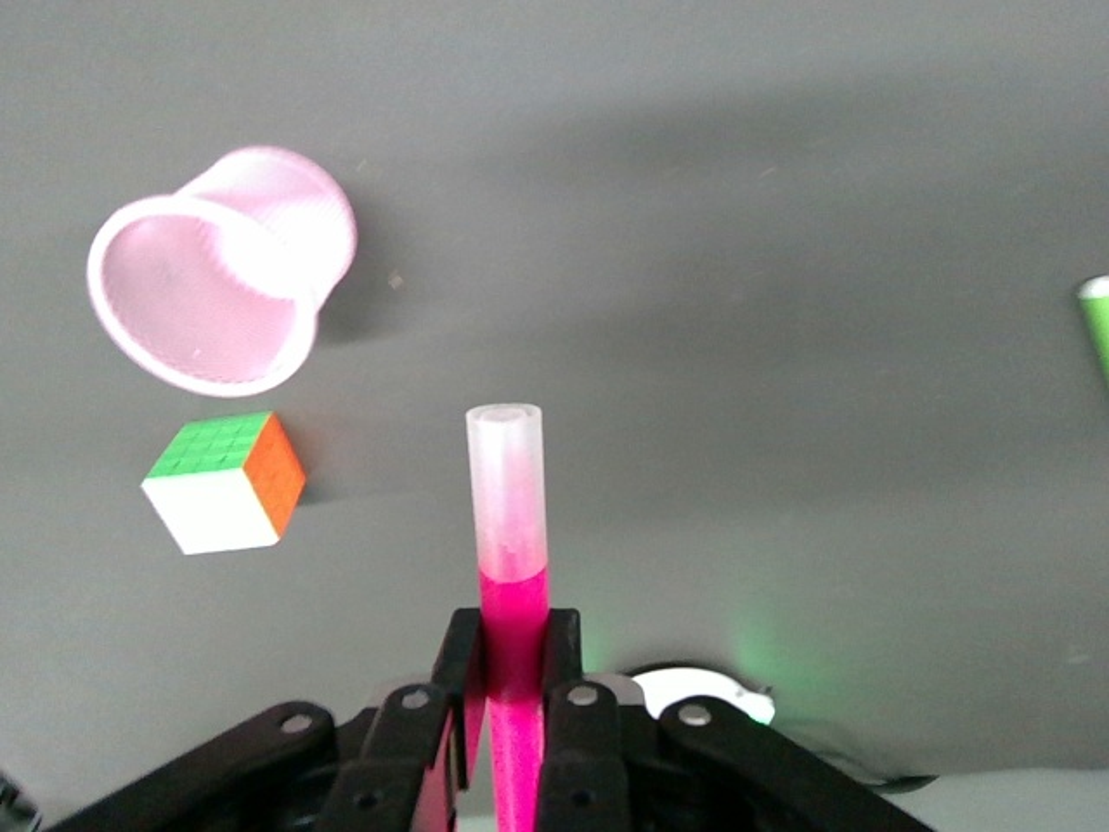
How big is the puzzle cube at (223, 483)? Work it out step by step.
Physical size ≈ 8.3 cm
Edge pixels: (214, 420), (233, 551)
Size in the image = √((233 − 214)² + (551 − 420)²) = 132 px
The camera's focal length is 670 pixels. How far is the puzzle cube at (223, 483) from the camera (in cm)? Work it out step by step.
Distance = focal length × physical size / size in the image = 670 × 8.3 / 132 = 42.1 cm
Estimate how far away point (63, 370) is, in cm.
40.7
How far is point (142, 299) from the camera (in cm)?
29.9
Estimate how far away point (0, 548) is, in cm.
49.3
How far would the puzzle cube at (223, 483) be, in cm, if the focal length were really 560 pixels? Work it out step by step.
Distance = focal length × physical size / size in the image = 560 × 8.3 / 132 = 35.2 cm
